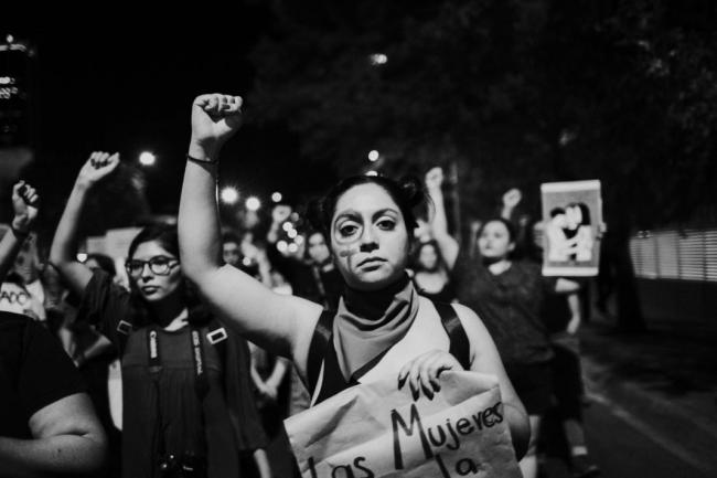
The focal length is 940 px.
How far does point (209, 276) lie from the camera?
8.76 feet

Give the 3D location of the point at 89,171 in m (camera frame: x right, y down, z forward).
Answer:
(-1.12, -0.28, 3.92)

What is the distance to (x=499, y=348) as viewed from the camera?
6000 millimetres

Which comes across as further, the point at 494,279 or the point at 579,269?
the point at 579,269

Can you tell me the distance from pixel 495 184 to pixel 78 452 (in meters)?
18.3

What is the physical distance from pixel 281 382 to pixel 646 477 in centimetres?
328

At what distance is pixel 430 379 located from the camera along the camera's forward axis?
2.44m

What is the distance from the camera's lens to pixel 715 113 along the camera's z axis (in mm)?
8383

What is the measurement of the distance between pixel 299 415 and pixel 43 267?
4.60 m

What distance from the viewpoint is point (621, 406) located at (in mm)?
10531

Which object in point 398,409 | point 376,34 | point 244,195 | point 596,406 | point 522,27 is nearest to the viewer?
point 398,409

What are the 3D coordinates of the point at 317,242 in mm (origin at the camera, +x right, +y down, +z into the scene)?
(-381, 31, 8680)

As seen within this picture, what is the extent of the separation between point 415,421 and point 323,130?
24.4 metres

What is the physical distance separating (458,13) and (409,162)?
5.62 m

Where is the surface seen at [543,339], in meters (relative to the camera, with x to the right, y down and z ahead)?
(1.20, 0.65, 6.13)

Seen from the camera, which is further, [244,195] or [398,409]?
[244,195]

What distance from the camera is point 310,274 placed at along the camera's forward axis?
8750 mm

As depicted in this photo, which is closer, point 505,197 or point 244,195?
point 244,195

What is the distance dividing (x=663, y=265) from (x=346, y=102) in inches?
376

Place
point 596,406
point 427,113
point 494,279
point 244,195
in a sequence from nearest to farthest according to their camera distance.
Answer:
1. point 244,195
2. point 494,279
3. point 596,406
4. point 427,113

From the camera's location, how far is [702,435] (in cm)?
830

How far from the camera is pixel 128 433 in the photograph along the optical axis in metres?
3.81

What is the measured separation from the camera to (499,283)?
20.1 ft
